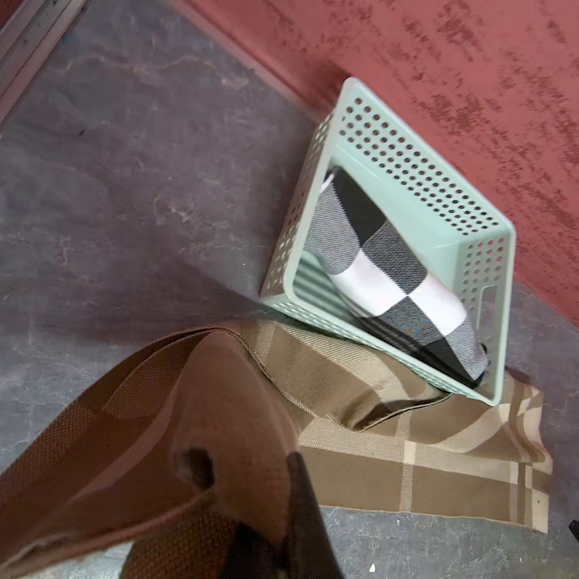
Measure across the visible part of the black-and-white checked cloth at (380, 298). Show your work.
True size ≈ 9.4 cm
Opposite edges: (358, 318), (421, 263)
Apparent size = √((421 − 358)² + (318 − 263)²) = 84 px
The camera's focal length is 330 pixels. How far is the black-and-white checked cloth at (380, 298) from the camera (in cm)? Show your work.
Depth = focal length × true size ÷ apparent size = 330 × 9.4 ÷ 84 = 36.9 cm
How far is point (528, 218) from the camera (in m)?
0.509
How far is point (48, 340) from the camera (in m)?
0.268
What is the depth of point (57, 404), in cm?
26.6
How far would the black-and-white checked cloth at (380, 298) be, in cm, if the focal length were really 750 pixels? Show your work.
Depth = focal length × true size ÷ apparent size = 750 × 9.4 ÷ 84 = 83.9 cm
